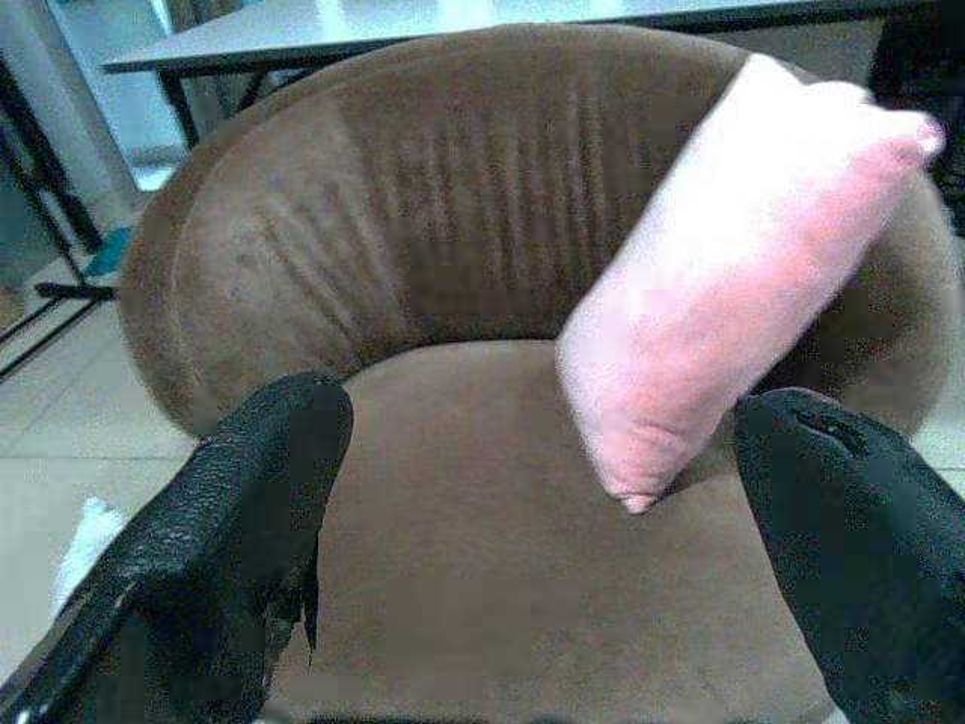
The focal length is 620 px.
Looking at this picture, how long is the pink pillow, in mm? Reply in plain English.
End to end, the pink pillow spans about 379mm.
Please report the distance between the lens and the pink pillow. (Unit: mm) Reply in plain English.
By my estimate, the pink pillow is 484mm from the camera.
